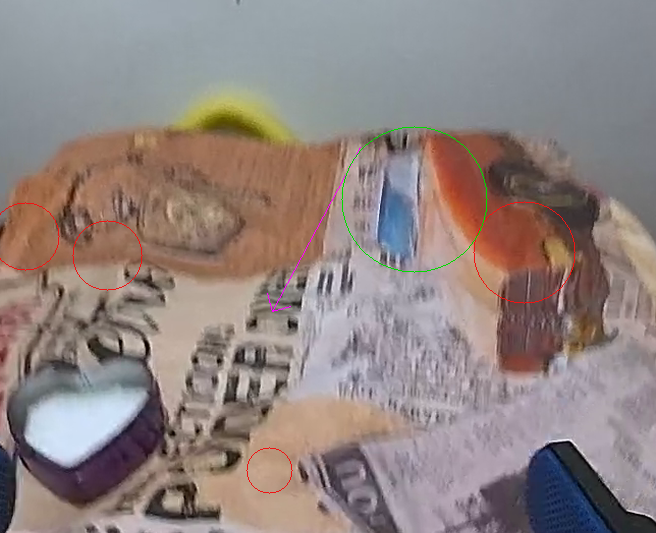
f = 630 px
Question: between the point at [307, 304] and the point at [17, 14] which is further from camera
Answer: the point at [17, 14]

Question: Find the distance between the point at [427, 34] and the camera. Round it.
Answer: 1.4 meters

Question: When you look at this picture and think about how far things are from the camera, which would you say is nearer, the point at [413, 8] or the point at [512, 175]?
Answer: the point at [512, 175]

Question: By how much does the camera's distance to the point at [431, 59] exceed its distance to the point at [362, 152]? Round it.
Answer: 0.5 meters

